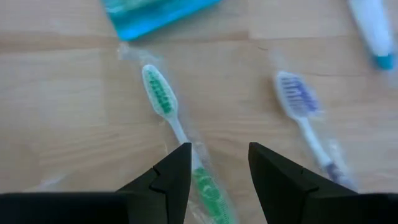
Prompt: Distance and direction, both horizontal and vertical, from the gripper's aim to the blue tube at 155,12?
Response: left: 1.4 inches, up: 2.8 inches

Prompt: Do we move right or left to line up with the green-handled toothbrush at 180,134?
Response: left

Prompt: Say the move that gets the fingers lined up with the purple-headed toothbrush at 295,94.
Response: right: 2.0 inches, up: 0.9 inches

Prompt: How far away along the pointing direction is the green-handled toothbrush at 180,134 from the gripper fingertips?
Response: about 0.6 inches

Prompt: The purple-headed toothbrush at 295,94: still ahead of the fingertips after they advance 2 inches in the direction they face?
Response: no

